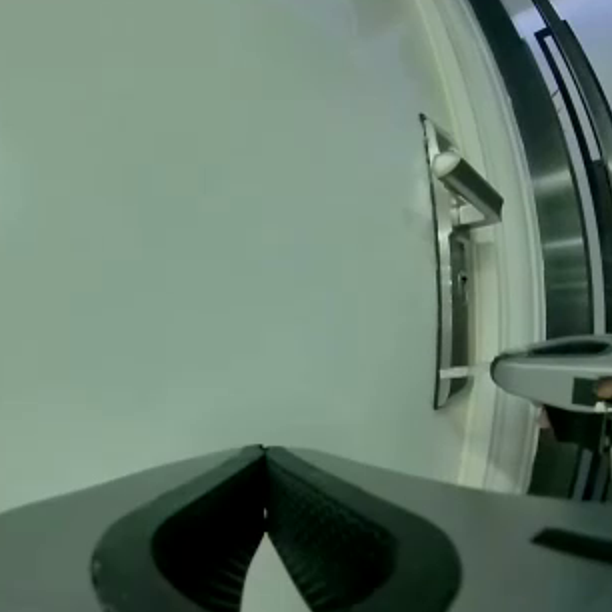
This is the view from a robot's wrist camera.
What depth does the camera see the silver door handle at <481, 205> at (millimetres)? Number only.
241
